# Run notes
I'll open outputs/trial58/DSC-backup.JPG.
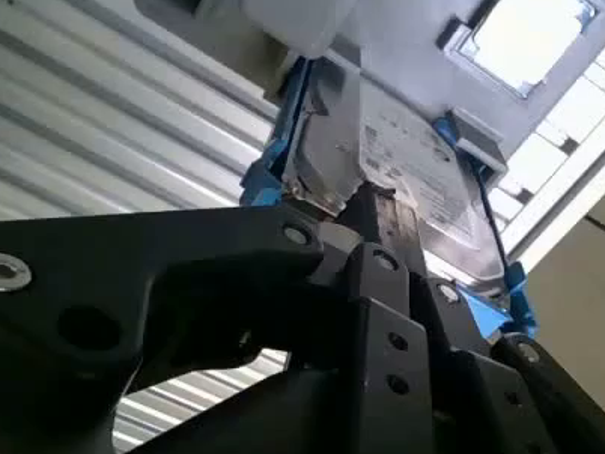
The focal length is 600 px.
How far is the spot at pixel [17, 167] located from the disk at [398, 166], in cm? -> 25.2cm
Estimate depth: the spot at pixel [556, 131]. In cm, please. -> 33.6cm
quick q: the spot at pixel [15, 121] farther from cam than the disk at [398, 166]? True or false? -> True
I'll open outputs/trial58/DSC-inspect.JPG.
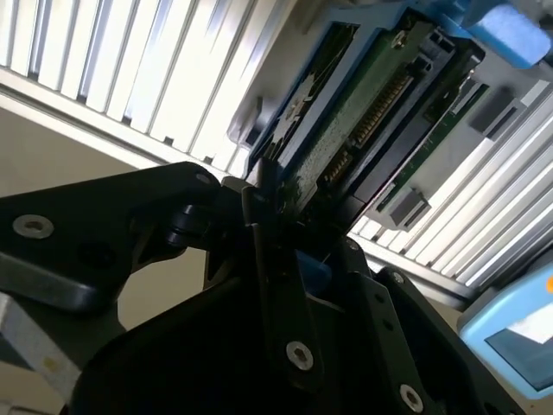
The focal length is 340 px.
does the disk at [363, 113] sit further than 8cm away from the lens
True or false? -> True
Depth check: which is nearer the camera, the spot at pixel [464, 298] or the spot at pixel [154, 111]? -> The spot at pixel [154, 111]
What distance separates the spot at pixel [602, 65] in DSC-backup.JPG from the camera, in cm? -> 31.4cm
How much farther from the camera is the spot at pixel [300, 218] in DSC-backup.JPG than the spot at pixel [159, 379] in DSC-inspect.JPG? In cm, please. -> 6.2cm
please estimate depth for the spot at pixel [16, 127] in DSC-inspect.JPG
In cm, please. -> 32.3cm
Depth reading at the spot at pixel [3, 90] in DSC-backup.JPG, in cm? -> 35.7cm
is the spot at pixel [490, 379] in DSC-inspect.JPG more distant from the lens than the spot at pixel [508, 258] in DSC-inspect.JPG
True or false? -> False
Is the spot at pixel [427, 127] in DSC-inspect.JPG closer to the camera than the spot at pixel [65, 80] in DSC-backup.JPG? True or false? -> True
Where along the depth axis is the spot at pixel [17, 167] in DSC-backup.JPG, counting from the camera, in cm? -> 38.1cm
